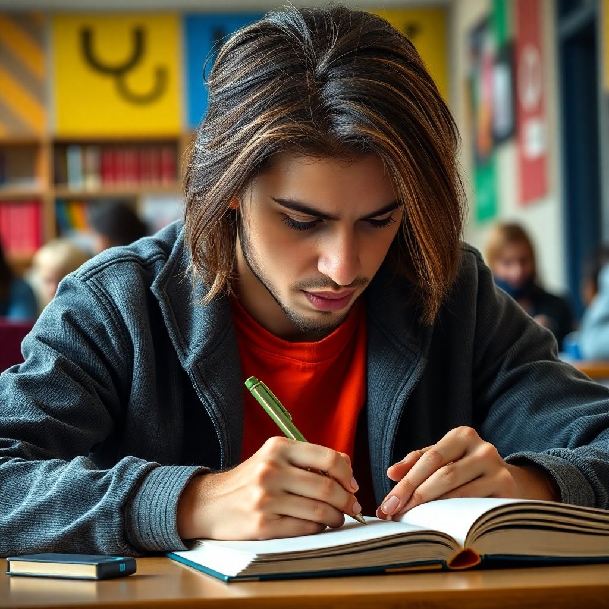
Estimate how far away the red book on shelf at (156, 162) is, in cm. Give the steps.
Opposite edges: (156, 147), (155, 181)
Real size: about 24.6 cm
Size in pixels = sqrt((156 - 155)^2 + (181 - 147)^2) = 34 px
Focal length: about 950 px
Distance = focal length * real size / size in pixels = 950 * 24.6 / 34 = 687.4 cm
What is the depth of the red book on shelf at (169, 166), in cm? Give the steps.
Opposite edges: (168, 146), (169, 182)
Real size: about 26.4 cm
Size in pixels = sqrt((169 - 168)^2 + (182 - 146)^2) = 36 px
Distance = focal length * real size / size in pixels = 950 * 26.4 / 36 = 696.7 cm
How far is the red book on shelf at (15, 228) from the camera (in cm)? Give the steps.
Opposite edges: (15, 203), (15, 254)
Real size: about 36.4 cm
Size in pixels = 254 - 203 = 51 px
Distance = focal length * real size / size in pixels = 950 * 36.4 / 51 = 678.0 cm
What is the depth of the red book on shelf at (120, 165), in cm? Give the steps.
Opposite edges: (120, 151), (120, 183)
Real size: about 23.2 cm
Size in pixels = 183 - 151 = 32 px
Distance = focal length * real size / size in pixels = 950 * 23.2 / 32 = 688.8 cm
